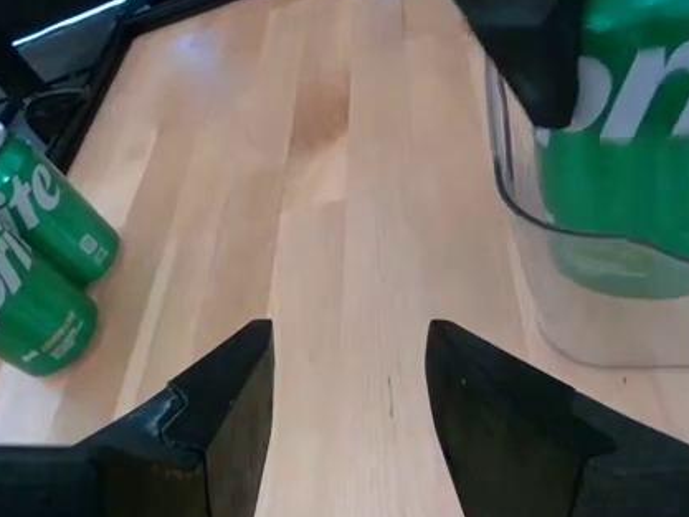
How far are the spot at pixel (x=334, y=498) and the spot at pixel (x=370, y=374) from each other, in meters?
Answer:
I get 0.063 meters.
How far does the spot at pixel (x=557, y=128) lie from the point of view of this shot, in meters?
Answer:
It's about 0.164 meters away.
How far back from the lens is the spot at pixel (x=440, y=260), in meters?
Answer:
0.309 meters from the camera.
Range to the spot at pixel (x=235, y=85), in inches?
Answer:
19.4 inches.
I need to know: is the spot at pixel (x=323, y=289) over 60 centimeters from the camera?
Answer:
No.
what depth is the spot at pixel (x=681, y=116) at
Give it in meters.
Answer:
Its depth is about 0.150 meters.
